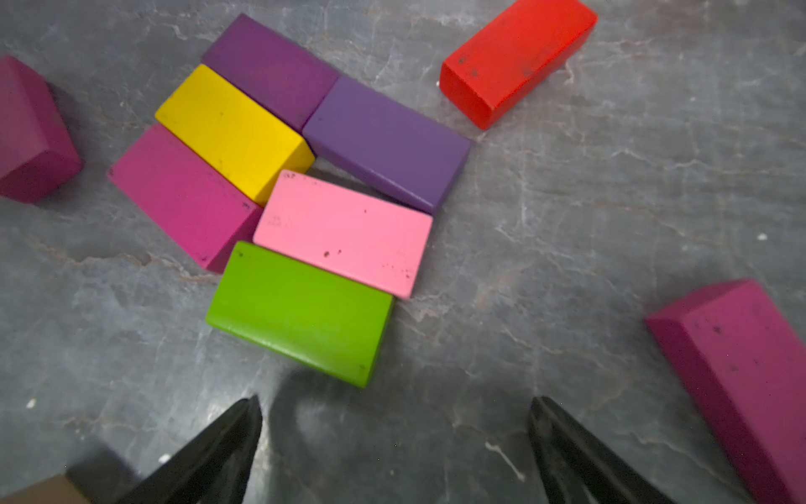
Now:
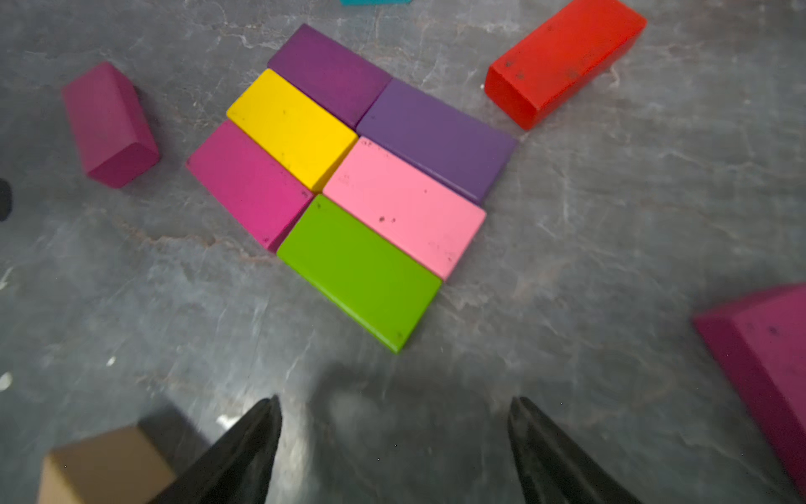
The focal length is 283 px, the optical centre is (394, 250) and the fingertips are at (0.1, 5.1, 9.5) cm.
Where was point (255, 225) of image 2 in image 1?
[191, 242]
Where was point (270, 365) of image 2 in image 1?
[217, 395]
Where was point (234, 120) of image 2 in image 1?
[163, 123]
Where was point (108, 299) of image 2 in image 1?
[25, 332]
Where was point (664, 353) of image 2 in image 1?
[619, 353]
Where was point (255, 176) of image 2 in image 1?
[190, 186]
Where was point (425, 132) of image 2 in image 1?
[378, 137]
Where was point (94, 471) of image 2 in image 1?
out of view
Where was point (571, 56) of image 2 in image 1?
[527, 52]
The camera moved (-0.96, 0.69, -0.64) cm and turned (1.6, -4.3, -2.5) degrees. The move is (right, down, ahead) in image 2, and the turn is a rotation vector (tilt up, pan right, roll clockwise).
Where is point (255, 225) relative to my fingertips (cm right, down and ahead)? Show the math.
Match in image 1: (191, 242)
Lens distortion: small
Without the rotation = (191, 242) rotated by (-1.6, 4.3, 2.5) degrees = (222, 242)
Parallax in x = 222 - 255 = -33 px
Pixels from centre = 222 - 394 = -172 px
Depth = (focal length * move right - pixels from centre * move ahead) / parallax = (283 * (-0.96) - (-172) * (-0.64)) / (-33) = (-271.68 - 110.08) / (-33) = -381.76 / (-33) = 11.6 cm
Right of the camera = (x - centre x) * depth / focal length = (255 - 394) * 11.6 / 283 = -5.7 cm
Down from the camera = (y - centre y) * depth / focal length = (225 - 250) * 11.6 / 283 = -1.0 cm
From the fingertips = (right, down, depth) - fingertips = (-5.7, -1.0, 11.6) - (0.1, 5.1, 9.5) = (-5.8, -6.1, 2.1) cm
Between the fingers? no
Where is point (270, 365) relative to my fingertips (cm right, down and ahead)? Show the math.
Match in image 1: (217, 395)
Lens distortion: small
Without the rotation = (217, 395) rotated by (-1.6, 4.3, 2.5) degrees = (237, 391)
Parallax in x = 237 - 270 = -33 px
Pixels from centre = 237 - 394 = -157 px
Depth = (focal length * move right - pixels from centre * move ahead) / parallax = (283 * (-0.96) - (-157) * (-0.64)) / (-33) = (-271.68 - 100.48) / (-33) = -372.16 / (-33) = 11.3 cm
Right of the camera: about -5.0 cm
Down from the camera: about 4.3 cm
From the fingertips = (right, down, depth) - fingertips = (-5.0, 4.3, 11.3) - (0.1, 5.1, 9.5) = (-5.1, -0.8, 1.8) cm
Between the fingers? no
